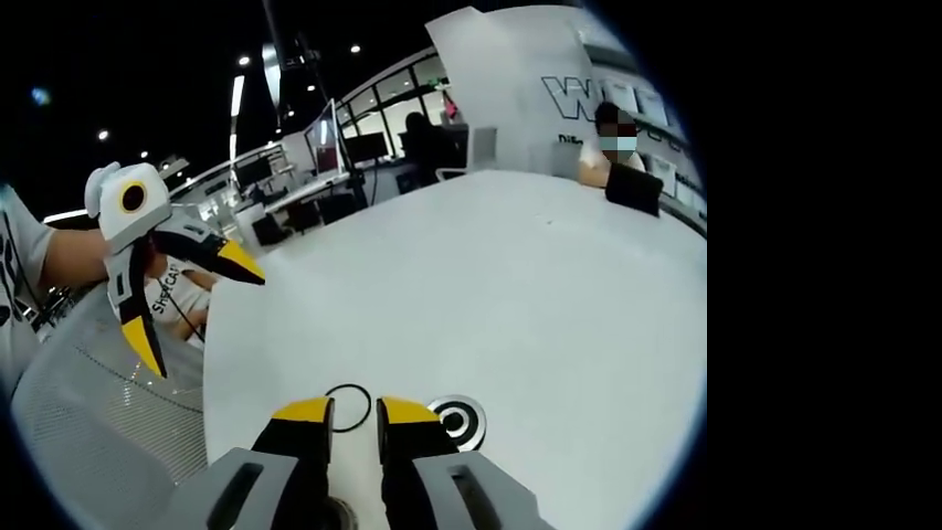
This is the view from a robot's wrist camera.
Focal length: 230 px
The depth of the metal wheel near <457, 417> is 0.111 m.
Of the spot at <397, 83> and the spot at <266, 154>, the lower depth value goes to the spot at <397, 83>.
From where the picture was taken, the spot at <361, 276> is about 0.333 m away.
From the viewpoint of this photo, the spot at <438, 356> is 0.181 m away.
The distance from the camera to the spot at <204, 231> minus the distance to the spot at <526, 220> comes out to -0.165 m.
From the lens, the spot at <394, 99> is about 2.824 m away.
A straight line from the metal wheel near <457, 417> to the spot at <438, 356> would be 0.072 m long.
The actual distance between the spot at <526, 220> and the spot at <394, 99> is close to 3.730 m.
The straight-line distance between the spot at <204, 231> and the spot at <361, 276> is 0.216 m.
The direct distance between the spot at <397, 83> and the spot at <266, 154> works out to 2.847 m.
